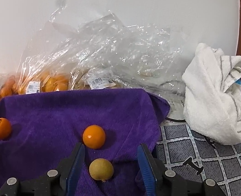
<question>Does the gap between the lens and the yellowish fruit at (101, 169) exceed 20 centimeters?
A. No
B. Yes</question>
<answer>A</answer>
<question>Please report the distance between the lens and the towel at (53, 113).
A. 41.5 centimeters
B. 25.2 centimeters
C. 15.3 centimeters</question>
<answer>B</answer>
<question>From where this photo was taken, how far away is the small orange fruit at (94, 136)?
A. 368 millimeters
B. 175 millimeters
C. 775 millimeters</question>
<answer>B</answer>
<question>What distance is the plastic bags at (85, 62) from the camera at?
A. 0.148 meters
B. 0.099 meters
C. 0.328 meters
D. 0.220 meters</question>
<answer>C</answer>
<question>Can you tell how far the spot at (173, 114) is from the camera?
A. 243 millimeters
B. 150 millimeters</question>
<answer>A</answer>
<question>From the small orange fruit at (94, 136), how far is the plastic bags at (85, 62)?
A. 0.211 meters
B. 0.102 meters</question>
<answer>A</answer>
